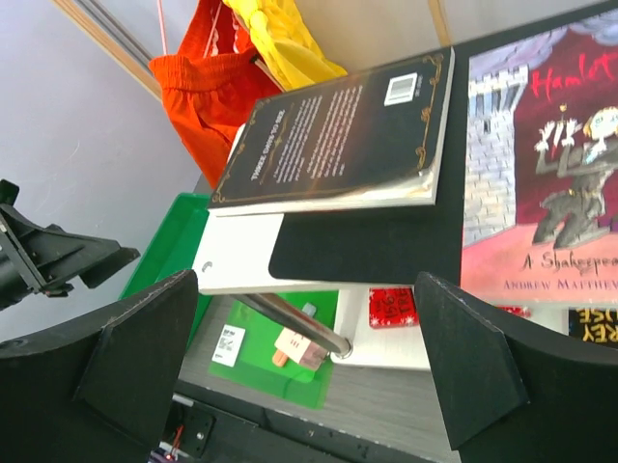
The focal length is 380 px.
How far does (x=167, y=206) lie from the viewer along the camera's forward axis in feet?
3.42

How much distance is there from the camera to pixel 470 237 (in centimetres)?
22.0

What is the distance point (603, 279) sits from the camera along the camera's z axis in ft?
0.58

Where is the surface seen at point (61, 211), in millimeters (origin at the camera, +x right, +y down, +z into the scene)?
(-550, -43, 826)

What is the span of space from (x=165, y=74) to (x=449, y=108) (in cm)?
39.8

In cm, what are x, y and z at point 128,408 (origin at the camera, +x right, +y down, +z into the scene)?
(-4.6, 4.5, 9.4)

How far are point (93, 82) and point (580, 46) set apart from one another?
96.1 centimetres

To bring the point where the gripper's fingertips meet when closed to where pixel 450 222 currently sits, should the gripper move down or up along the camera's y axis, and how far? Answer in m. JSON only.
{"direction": "up", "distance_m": 0.023}

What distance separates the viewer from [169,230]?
0.96 m

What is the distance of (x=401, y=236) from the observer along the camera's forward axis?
250 millimetres

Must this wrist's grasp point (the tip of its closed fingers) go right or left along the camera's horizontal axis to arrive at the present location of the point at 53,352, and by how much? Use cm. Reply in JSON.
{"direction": "left", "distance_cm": 4.3}

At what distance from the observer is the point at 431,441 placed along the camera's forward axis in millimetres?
489

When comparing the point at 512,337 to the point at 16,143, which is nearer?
the point at 512,337

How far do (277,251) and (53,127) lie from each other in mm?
777

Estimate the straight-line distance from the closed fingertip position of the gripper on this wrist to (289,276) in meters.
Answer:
0.13

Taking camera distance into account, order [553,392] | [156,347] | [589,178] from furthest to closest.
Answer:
[589,178], [156,347], [553,392]

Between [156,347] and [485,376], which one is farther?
[156,347]

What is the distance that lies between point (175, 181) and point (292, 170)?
2.718ft

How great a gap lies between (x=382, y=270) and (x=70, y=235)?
34.6cm

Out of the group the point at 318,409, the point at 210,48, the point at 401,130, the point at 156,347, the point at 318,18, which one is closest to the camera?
the point at 156,347

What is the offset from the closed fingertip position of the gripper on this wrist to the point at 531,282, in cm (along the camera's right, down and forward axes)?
(11.5, 0.8, 4.1)

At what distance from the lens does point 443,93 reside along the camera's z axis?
276 mm

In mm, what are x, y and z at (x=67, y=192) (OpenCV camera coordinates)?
(-542, -86, 835)

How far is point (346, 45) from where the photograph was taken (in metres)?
0.80

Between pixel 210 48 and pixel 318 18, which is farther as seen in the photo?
pixel 318 18

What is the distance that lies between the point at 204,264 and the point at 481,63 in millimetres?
276

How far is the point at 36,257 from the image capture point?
0.39m
